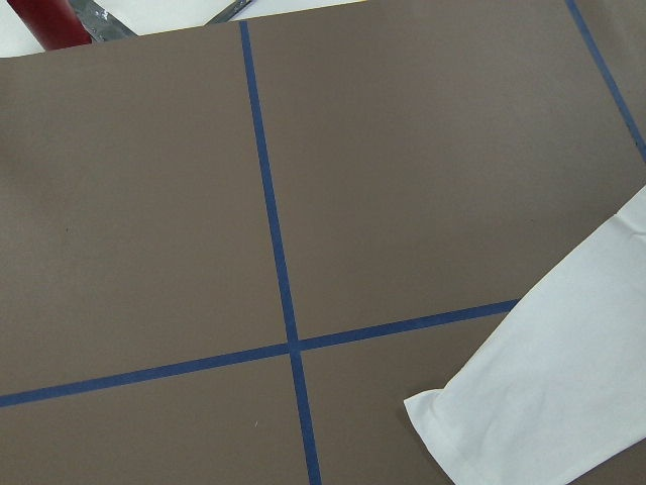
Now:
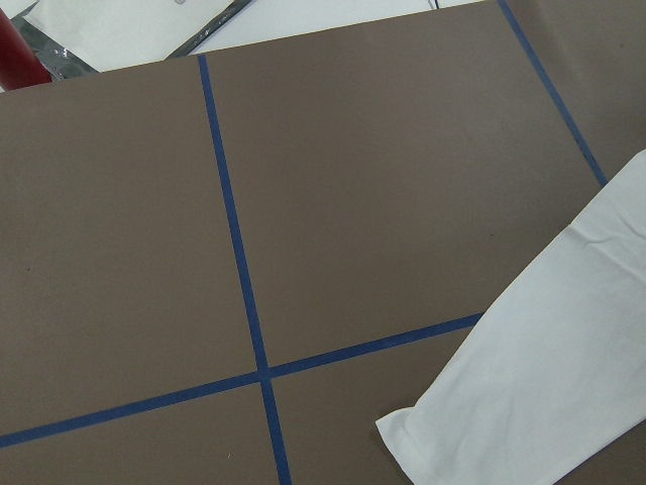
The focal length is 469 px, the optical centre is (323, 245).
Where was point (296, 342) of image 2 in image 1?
[327, 316]
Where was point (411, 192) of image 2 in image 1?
[451, 172]
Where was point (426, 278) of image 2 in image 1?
[462, 260]
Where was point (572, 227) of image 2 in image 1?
[618, 217]
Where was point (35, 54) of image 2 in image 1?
[77, 14]
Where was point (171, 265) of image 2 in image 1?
[205, 232]
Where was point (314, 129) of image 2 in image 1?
[355, 103]
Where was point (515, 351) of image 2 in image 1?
[550, 339]
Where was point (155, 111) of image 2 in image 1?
[195, 77]
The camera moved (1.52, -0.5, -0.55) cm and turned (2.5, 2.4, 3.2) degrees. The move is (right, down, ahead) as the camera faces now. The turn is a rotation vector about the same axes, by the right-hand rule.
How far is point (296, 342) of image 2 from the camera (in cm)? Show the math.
In image 1: (327, 316)
Lens distortion: small
With the camera's turn undone = (327, 316) rotated by (-2.5, -2.4, -3.2) degrees = (312, 337)
Disparity in x = 312 − 296 = 16 px
Pixels from centre = 312 − 323 = -11 px
Depth = (focal length × move right − pixels from centre × move ahead) ÷ disparity = (469 × 1.52 − (-11) × (-0.55)) ÷ 16 = (712.88 − 6.05) ÷ 16 = 706.83 ÷ 16 = 44.2 cm
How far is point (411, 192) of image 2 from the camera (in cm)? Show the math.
In image 1: (451, 172)
Lens distortion: small
With the camera's turn undone = (451, 172) rotated by (-2.5, -2.4, -3.2) degrees = (426, 187)
Disparity in x = 426 − 411 = 15 px
Pixels from centre = 426 − 323 = 103 px
Depth = (focal length × move right − pixels from centre × move ahead) ÷ disparity = (469 × 1.52 − 103 × (-0.55)) ÷ 15 = (712.88 − (-56.65)) ÷ 15 = 769.53 ÷ 15 = 51.3 cm
